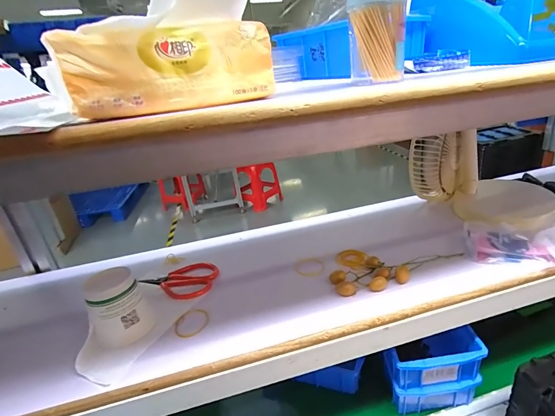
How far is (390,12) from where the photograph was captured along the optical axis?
0.804 feet

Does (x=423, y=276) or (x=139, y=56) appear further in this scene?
(x=423, y=276)

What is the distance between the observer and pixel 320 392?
554 millimetres

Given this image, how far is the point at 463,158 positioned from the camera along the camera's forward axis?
571 millimetres

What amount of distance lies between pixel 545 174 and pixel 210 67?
2.803 feet

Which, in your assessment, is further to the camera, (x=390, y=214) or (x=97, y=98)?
(x=390, y=214)

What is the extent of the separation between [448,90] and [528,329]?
604 millimetres

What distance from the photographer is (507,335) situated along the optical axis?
1.915 feet

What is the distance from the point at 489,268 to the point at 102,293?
502 millimetres

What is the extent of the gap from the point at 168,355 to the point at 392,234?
42.9cm

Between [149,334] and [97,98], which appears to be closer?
[97,98]

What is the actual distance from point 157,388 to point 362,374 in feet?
1.174

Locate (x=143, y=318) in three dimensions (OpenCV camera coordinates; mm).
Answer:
(-160, 136, 415)

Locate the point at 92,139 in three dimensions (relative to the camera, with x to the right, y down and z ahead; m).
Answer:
(-0.114, -0.043, 0.215)

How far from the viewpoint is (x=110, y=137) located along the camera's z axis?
21.7 centimetres

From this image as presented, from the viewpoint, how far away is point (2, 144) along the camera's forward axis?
0.661 feet

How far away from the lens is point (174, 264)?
574 millimetres

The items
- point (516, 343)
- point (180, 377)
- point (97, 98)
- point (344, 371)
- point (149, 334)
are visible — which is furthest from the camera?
point (516, 343)

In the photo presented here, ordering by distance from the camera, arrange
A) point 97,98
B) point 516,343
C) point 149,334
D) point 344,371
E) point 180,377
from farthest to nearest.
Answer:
point 516,343 > point 344,371 > point 149,334 > point 180,377 > point 97,98

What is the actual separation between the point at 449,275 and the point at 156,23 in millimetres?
433

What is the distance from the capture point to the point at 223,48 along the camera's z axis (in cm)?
22.6

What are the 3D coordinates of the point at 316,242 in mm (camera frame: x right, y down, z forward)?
(77, 65, 607)

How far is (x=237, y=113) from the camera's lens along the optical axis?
0.222m
